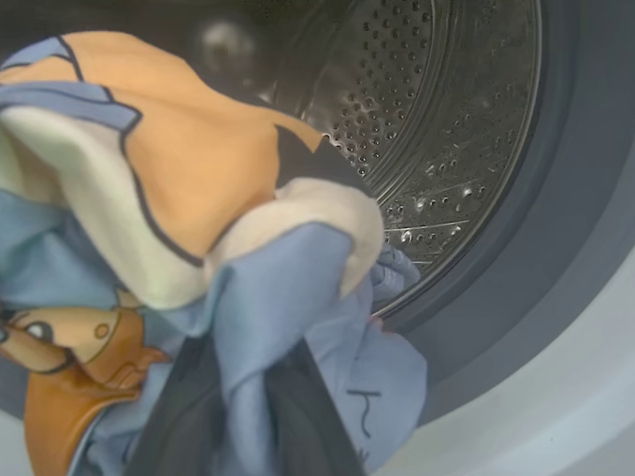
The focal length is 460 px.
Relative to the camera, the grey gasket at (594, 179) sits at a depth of 21 centimeters.
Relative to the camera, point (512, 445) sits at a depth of 29 centimeters.
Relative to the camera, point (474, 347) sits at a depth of 25 centimeters.
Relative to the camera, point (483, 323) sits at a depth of 25 centimeters.
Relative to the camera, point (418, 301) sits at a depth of 30 centimeters.
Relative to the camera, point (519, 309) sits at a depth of 24 centimeters.
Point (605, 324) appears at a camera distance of 25 centimeters.
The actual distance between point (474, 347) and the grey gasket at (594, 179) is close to 10 centimeters.
